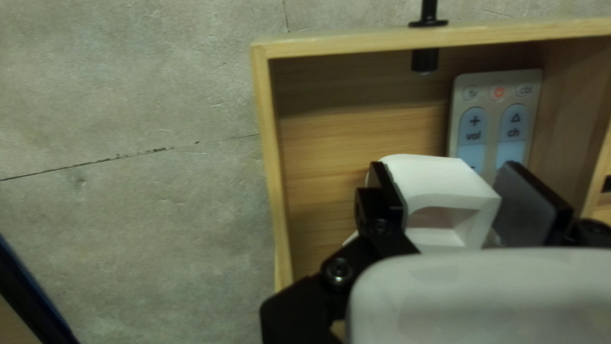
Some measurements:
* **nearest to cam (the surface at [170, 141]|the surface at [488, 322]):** the surface at [488, 322]
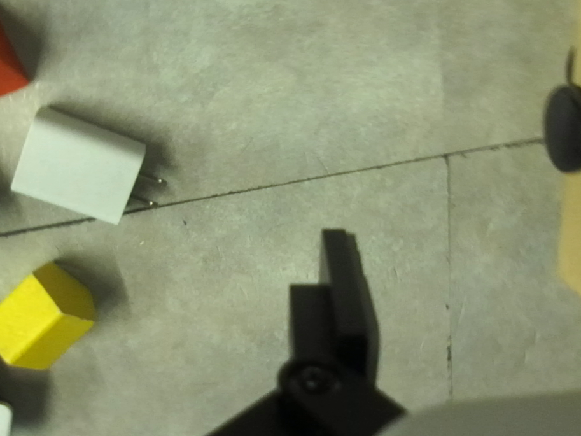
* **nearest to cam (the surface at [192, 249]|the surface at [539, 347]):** the surface at [192, 249]
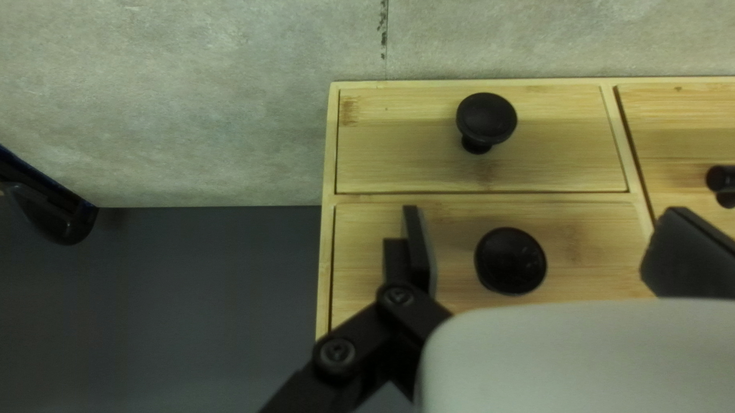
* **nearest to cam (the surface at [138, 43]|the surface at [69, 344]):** the surface at [138, 43]
